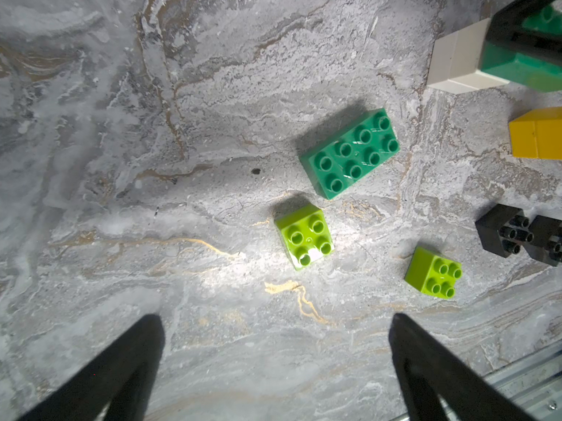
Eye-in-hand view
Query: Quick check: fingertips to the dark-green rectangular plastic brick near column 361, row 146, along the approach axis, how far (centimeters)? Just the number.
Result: 9.5
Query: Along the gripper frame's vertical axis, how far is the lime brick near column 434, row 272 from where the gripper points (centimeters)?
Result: down by 5.4
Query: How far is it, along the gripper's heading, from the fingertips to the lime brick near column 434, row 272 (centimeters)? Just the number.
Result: 8.6
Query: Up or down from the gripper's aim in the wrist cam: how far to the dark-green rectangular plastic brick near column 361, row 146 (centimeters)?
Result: up by 4.0
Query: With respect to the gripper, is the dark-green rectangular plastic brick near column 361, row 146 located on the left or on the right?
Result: right
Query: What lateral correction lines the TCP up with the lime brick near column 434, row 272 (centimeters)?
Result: right by 12.5
